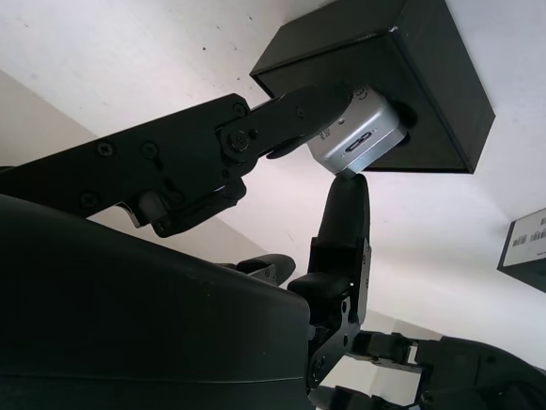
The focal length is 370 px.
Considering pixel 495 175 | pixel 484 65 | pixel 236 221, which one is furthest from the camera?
pixel 236 221

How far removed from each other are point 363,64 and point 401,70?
0.050ft

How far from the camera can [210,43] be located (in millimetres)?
251

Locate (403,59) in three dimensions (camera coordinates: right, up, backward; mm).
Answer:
(47, 53, -132)

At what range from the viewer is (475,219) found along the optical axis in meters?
0.283

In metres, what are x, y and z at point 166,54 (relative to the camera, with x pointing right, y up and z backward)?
(-0.083, 0.118, -0.291)

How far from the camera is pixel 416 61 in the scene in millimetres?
133

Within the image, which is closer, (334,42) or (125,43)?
(334,42)

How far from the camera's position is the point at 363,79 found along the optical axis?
0.151m

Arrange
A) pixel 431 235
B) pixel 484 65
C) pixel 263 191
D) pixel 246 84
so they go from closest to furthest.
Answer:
pixel 484 65
pixel 246 84
pixel 431 235
pixel 263 191

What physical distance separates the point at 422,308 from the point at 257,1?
58.7cm

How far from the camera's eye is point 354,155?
15.1 centimetres

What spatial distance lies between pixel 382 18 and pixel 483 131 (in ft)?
0.263

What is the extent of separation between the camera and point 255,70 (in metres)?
0.188

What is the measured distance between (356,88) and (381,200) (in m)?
0.200

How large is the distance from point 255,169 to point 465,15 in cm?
29.6

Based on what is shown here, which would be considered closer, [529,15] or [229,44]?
[529,15]

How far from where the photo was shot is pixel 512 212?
0.824 feet

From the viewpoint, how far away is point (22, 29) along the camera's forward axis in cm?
39.1

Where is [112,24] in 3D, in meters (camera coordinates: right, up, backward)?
(-0.126, 0.142, -0.291)

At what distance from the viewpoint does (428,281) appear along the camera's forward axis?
480 millimetres

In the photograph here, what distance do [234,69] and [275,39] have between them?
0.076 metres

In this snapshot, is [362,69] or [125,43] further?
[125,43]
